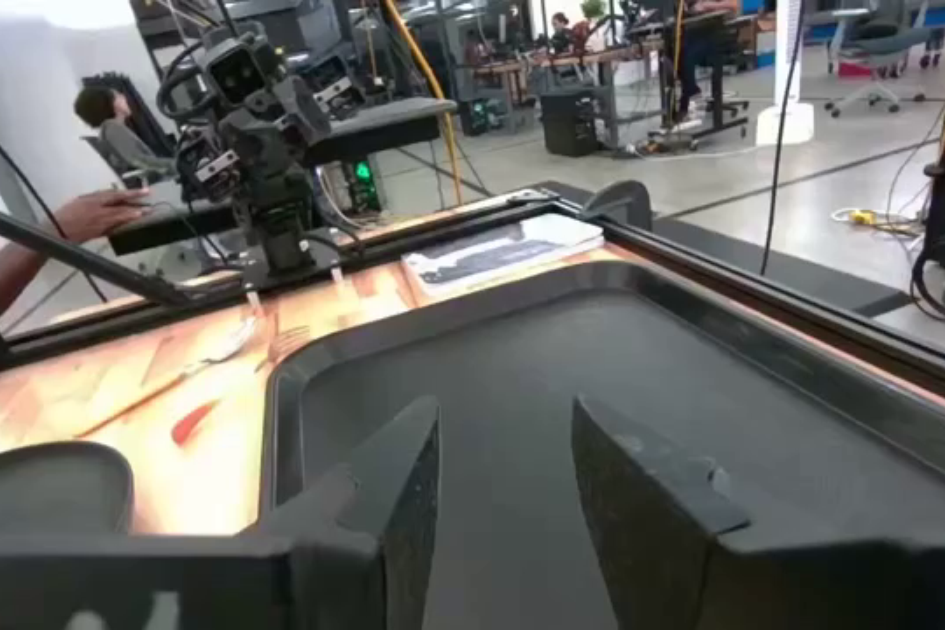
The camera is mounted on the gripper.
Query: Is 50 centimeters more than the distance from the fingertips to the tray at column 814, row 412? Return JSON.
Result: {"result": true}
